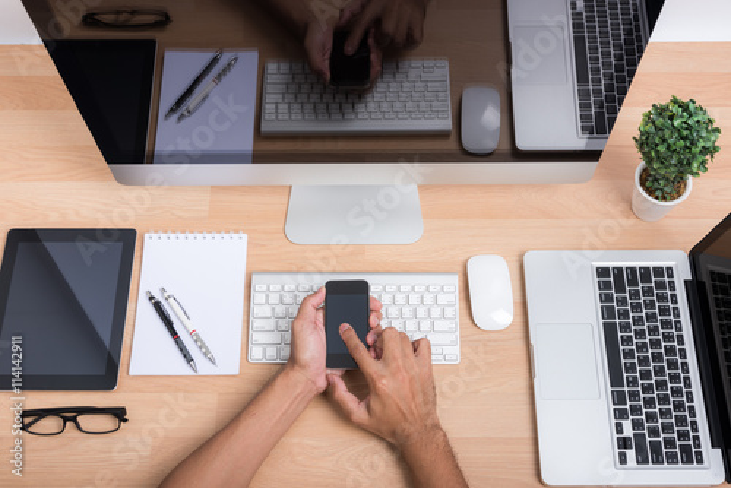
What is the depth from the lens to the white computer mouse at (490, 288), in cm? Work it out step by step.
Opposite edges: (486, 254), (495, 331)
Physical size across the view: about 13.5 cm
Size in pixels = sqrt((495 - 486)^2 + (331 - 254)^2) = 78 px
Focal length: about 560 px
Distance = focal length * physical size / size in pixels = 560 * 13.5 / 78 = 96.9 cm
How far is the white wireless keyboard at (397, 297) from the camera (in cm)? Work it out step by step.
Opposite edges: (248, 319), (458, 318)
Physical size across the view: about 36.5 cm
Size in pixels = sqrt((458 - 248)^2 + (319 - 318)^2) = 210 px
Distance = focal length * physical size / size in pixels = 560 * 36.5 / 210 = 97.3 cm
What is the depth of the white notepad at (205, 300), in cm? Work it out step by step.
Opposite edges: (188, 232), (188, 376)
Physical size across the view: about 25.3 cm
Size in pixels = 376 - 232 = 144 px
Distance = focal length * physical size / size in pixels = 560 * 25.3 / 144 = 98.4 cm
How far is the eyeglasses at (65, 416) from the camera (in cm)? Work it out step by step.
Opposite edges: (20, 423), (128, 419)
Physical size across the view: about 17.8 cm
Size in pixels = sqrt((128 - 20)^2 + (423 - 419)^2) = 108 px
Distance = focal length * physical size / size in pixels = 560 * 17.8 / 108 = 92.3 cm
